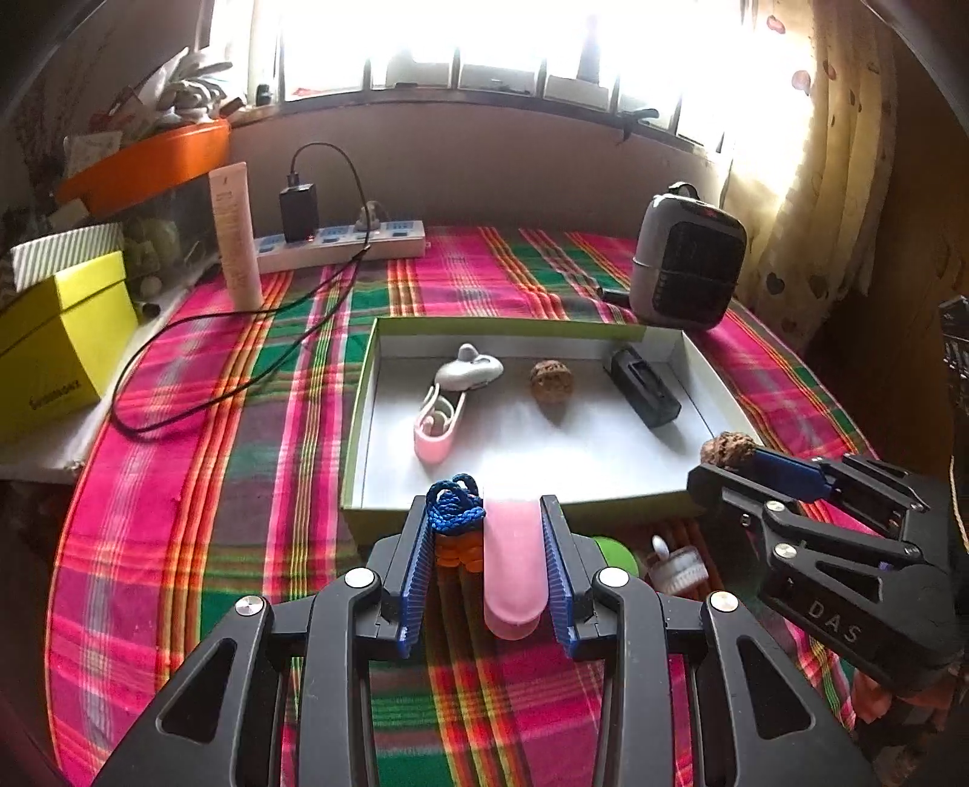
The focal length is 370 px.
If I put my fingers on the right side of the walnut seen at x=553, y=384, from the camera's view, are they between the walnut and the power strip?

no

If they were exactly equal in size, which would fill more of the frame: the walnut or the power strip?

the walnut

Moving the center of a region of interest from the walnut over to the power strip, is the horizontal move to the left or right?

left

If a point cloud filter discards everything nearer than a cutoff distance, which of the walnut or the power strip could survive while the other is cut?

the power strip

